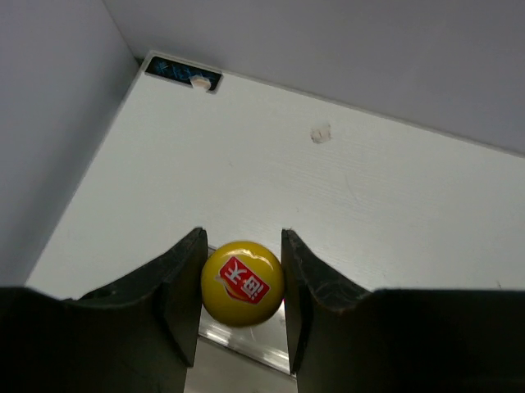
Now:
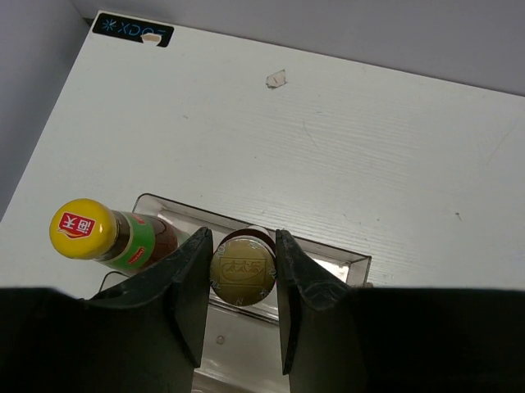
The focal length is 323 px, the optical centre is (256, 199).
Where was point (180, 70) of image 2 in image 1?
[228, 117]
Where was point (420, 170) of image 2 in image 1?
[462, 236]
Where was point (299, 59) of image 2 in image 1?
[345, 115]
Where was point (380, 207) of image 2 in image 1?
[421, 272]
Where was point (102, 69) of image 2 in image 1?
[152, 110]
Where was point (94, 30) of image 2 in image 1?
[146, 72]
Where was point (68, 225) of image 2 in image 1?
hidden
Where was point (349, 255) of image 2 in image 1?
hidden
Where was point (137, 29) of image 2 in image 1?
[188, 75]
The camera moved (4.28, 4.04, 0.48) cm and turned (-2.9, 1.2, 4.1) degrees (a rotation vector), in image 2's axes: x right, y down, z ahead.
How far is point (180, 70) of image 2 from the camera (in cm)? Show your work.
In image 1: (228, 117)
Lens distortion: small
With the camera's turn undone = (228, 117) rotated by (2.9, -1.2, -4.1) degrees = (214, 102)
Disparity in x = 214 - 180 = 34 px
Pixels from centre = 214 - 256 = -42 px
Depth = (focal length × move right - pixels from centre × move ahead) / disparity = (323 × 4.28 - (-42) × 0.48) / 34 = (1382.44 - (-20.16)) / 34 = 1402.6 / 34 = 41.3 cm
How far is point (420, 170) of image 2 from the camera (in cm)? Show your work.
In image 1: (462, 236)
Lens distortion: small
With the camera's turn undone = (462, 236) rotated by (2.9, -1.2, -4.1) degrees = (453, 205)
Disparity in y = 205 - 170 = 35 px
Pixels from centre = 205 - 199 = 6 px
Depth = (focal length × move down - pixels from centre × move ahead) / disparity = (323 × 4.04 - 6 × 0.48) / 35 = (1304.92 - 2.88) / 35 = 1302.04 / 35 = 37.2 cm
